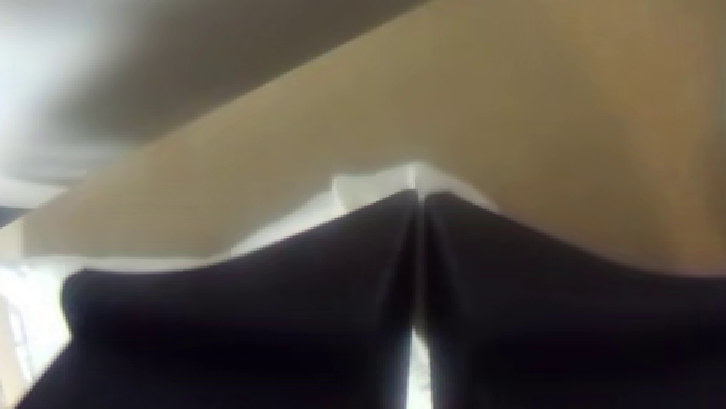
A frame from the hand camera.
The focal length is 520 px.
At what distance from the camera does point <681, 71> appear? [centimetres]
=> Approx. 15.4 cm
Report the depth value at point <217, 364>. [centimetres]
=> Approx. 4.5 cm
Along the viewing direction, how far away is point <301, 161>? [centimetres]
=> Approx. 25.1 cm
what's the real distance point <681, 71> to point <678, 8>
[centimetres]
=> Approx. 2.4 cm
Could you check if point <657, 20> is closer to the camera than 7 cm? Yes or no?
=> No
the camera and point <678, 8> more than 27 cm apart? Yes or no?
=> No
